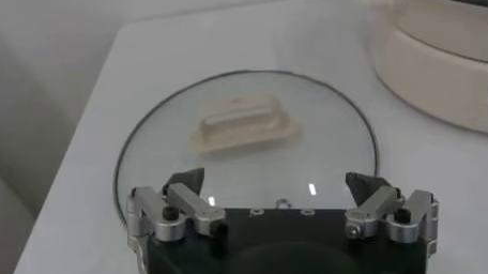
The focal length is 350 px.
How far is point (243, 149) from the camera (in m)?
0.374
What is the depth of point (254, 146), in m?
0.376
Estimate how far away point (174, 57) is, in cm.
54.7
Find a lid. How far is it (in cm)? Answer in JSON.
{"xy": [263, 126], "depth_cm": 36.1}
